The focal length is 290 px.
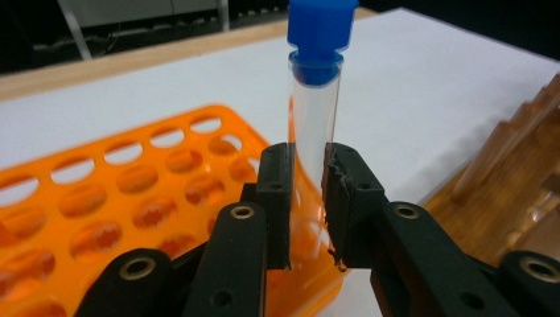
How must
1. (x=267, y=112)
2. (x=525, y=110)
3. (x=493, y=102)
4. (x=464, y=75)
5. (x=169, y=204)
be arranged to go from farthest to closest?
(x=464, y=75)
(x=493, y=102)
(x=267, y=112)
(x=525, y=110)
(x=169, y=204)

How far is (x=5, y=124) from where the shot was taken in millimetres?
225

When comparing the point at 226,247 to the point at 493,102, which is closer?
the point at 226,247

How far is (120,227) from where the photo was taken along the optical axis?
11.4cm

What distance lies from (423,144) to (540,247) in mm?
134

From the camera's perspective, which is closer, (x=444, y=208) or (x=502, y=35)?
(x=444, y=208)

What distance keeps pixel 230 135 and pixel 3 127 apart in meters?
0.20

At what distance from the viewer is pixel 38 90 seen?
0.970ft

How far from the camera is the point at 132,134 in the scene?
15.2 cm

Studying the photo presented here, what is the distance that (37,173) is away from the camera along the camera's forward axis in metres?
0.13

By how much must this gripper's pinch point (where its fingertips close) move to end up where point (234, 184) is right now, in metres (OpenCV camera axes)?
(-0.031, 0.004, 0.020)

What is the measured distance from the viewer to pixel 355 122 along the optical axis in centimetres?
25.7

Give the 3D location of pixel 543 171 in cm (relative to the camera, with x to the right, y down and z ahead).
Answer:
(18.9, 0.9, 20.4)

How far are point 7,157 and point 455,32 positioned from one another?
0.57 metres

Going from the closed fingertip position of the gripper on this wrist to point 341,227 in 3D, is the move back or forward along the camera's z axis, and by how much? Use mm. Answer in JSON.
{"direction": "back", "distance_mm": 32}

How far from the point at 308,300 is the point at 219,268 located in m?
0.04

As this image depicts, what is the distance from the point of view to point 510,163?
207 mm

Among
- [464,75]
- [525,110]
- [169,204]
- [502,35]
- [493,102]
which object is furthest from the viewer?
[502,35]

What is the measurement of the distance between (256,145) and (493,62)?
1.274 feet

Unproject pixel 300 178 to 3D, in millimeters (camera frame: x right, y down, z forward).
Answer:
(6, 6, 79)

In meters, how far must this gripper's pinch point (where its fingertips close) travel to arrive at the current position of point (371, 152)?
0.13

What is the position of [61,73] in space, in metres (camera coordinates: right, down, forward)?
(-0.251, -0.098, 0.326)

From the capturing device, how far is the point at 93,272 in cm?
9.9

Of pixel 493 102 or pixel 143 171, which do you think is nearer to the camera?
pixel 143 171

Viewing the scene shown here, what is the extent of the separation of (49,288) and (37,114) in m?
0.21

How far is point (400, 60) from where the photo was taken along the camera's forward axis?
0.36m

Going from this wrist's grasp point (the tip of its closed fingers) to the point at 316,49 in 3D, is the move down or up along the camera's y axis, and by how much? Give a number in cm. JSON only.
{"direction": "up", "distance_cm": 3.0}
